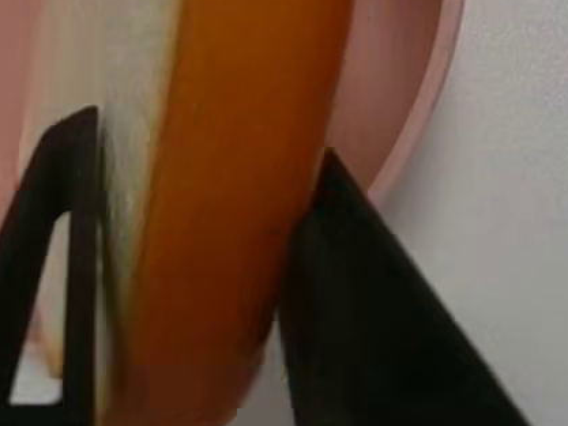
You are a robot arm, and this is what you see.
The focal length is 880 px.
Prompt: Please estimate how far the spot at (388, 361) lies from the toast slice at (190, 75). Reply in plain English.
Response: Somewhere around 3.4 cm.

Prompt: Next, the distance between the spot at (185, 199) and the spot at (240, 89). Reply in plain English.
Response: Roughly 1.4 cm in a straight line.

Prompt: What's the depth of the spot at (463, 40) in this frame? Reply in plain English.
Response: The camera is 20.9 cm from the spot at (463, 40).

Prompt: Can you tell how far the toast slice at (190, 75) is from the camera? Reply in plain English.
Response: Its depth is about 8.9 cm.

